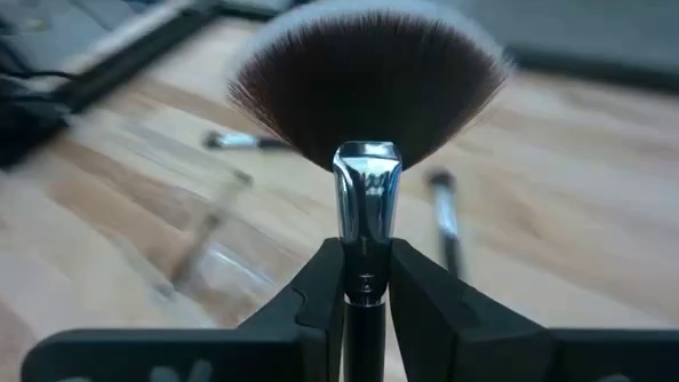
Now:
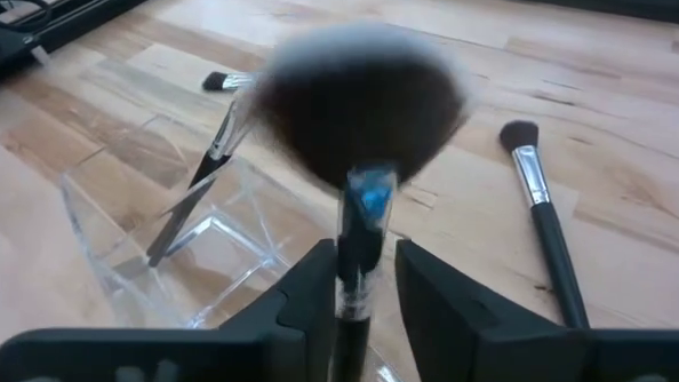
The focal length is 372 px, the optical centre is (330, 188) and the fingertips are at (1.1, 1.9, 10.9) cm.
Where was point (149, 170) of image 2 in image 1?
[167, 216]
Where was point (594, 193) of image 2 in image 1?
[491, 224]
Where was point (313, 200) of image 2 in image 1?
[282, 236]
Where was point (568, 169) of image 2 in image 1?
[474, 205]
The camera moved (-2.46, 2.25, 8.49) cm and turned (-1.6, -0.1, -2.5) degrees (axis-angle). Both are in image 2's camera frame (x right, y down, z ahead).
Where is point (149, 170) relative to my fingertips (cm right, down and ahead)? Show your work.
In image 1: (167, 216)
Lens distortion: small
Without the rotation = (167, 216) rotated by (1.6, 0.1, 2.5) degrees = (167, 198)
Parallax in y = 198 - 170 = 28 px
Pixels from centre = 198 - 188 = 10 px
Depth = (focal length * move down - pixels from centre * move ahead) / parallax = (372 * 2.25 - 10 * 8.49) / 28 = (837 - 84.9) / 28 = 752.1 / 28 = 26.9 cm
Right of the camera = (x - centre x) * depth / focal length = (149 - 330) * 26.9 / 372 = -13.1 cm
Down from the camera = (y - centre y) * depth / focal length = (170 - 188) * 26.9 / 372 = -1.3 cm
Offset = (right, down, depth) - fingertips = (-13.1, -1.3, 26.9) - (1.1, 1.9, 10.9) = (-14.2, -3.2, 16.0) cm
Would closing now pinch that exact spot? no
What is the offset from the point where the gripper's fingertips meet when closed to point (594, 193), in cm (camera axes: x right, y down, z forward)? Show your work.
In image 1: (491, 224)
Lens distortion: small
Without the rotation = (491, 224) rotated by (1.6, 0.1, 2.5) degrees = (490, 221)
Parallax in x = 490 - 594 = -104 px
Pixels from centre = 490 - 330 = 160 px
Depth = (focal length * move right - pixels from centre * move ahead) / parallax = (372 * (-2.46) - 160 * 8.49) / (-104) = (-915.12 - 1358.4) / (-104) = -2273.52 / (-104) = 21.9 cm
Right of the camera ~ 15.7 cm
Down from the camera ~ 0.3 cm
Offset = (right, down, depth) - fingertips = (15.7, 0.3, 21.9) - (1.1, 1.9, 10.9) = (14.6, -1.6, 11.0) cm
Would closing now pinch that exact spot? no
